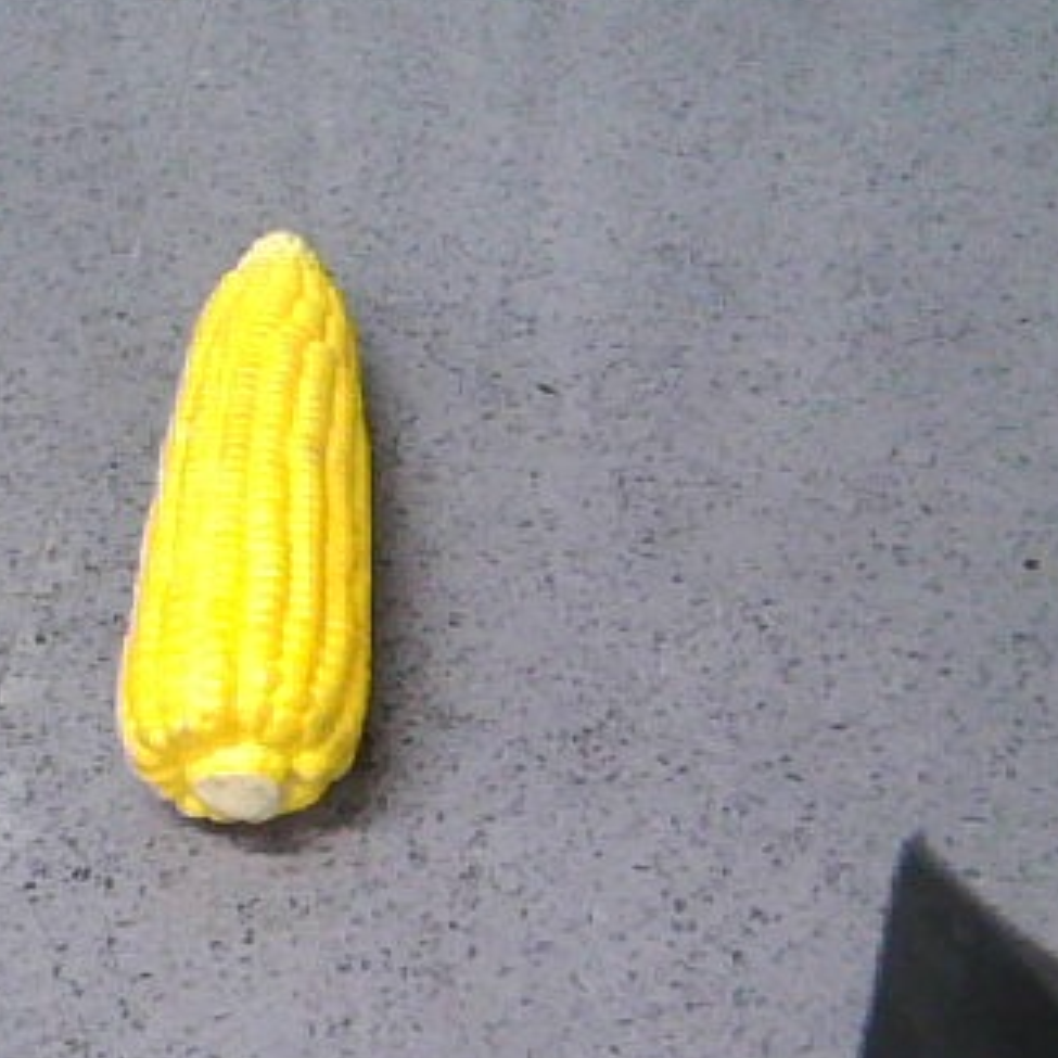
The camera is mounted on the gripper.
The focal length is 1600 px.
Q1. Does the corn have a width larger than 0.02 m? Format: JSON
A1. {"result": true}

